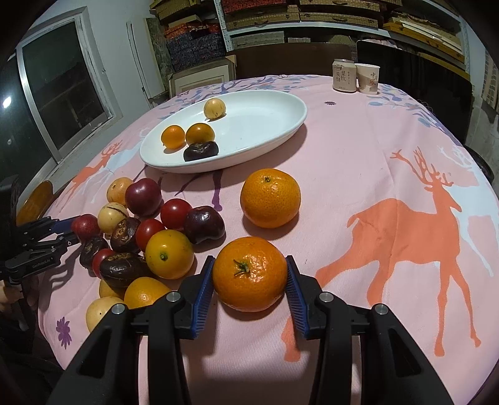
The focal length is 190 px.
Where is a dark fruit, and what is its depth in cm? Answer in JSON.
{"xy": [203, 224], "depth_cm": 14.1}
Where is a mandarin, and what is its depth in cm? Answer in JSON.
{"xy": [250, 269], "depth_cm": 9.3}
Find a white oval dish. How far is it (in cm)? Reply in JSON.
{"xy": [260, 120], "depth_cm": 28.5}
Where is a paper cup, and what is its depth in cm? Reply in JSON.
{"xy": [368, 73], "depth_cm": 32.1}
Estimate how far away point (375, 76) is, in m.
0.32
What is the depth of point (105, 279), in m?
0.11
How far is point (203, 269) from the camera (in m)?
0.10
